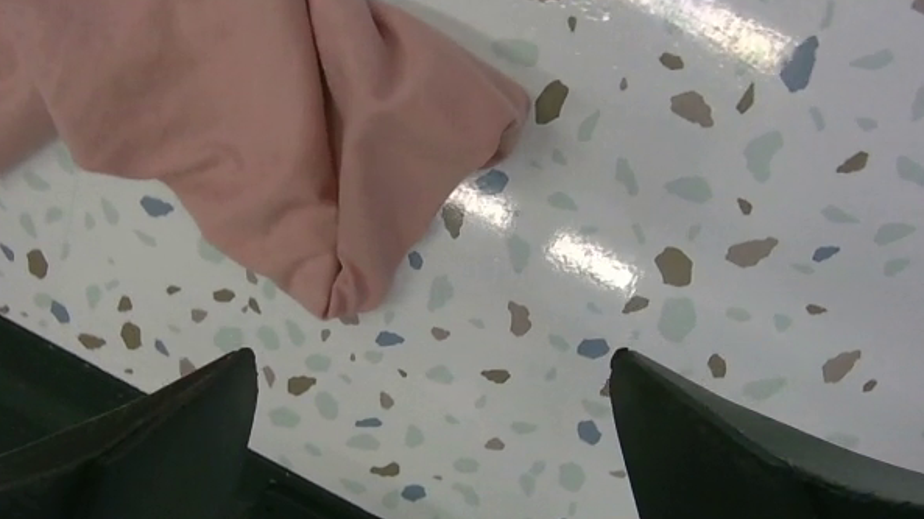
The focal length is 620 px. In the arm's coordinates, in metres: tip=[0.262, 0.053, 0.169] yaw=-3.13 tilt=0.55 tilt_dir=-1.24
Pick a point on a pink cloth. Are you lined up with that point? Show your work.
Pink cloth: pixel (192, 45)
Spot straight below the gripper: (499, 211)
Offset right in the image ≈ -0.141 m
Offset up in the image ≈ 0.076 m
Image right, in the arm's axes = (cos(yaw), sin(yaw)) = (cos(-3.13), sin(-3.13)) = (-1.000, -0.012)
Image up, in the arm's axes = (-sin(yaw), cos(yaw)) = (0.012, -1.000)
Move = offset right · image right + offset up · image up = -0.141 · (-1.000, -0.012) + 0.076 · (0.012, -1.000) = (0.142, -0.074) m
New position = tip + move = (0.262, 0.053) + (0.142, -0.074) = (0.404, -0.021) m
Length of the move = √(0.142² + (-0.074)²) = 0.160 m
Lined up (within 0.02 m)? 0.160 ≥ 0.02, so no
